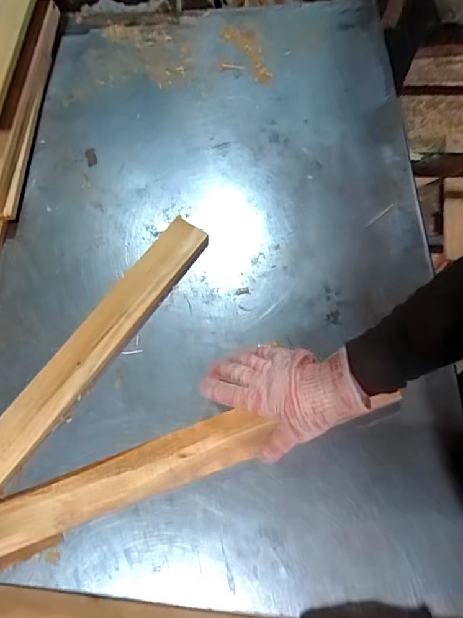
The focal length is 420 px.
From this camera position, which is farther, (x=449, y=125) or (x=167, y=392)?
(x=449, y=125)

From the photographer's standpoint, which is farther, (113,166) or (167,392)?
(113,166)

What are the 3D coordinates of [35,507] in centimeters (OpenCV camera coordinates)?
(-22.5, 22.7, 45.1)

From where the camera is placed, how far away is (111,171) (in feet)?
2.34

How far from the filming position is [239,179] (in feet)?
2.27

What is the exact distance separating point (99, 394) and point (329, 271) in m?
0.36

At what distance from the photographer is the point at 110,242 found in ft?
2.18

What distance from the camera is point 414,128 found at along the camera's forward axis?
1.71 meters

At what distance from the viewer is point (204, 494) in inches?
18.66

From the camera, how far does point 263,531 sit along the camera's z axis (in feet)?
1.51

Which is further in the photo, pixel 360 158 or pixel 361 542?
pixel 360 158

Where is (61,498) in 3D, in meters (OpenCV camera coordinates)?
(-0.195, 0.217, 0.455)

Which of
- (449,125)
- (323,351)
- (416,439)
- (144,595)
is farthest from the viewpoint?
(449,125)

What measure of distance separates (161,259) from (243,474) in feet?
1.04

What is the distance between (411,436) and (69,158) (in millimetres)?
670

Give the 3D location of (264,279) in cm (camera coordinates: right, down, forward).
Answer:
(4.5, -4.1, 61.5)

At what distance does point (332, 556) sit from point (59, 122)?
31.27 inches

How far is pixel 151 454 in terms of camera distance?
0.48m

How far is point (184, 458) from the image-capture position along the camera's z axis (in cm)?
47.8

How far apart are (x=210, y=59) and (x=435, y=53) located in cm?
142.9

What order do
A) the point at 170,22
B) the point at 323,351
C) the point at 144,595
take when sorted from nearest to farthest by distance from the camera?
the point at 144,595 < the point at 323,351 < the point at 170,22

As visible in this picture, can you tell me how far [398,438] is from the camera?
51.0 cm

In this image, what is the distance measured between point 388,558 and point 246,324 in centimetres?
31.3
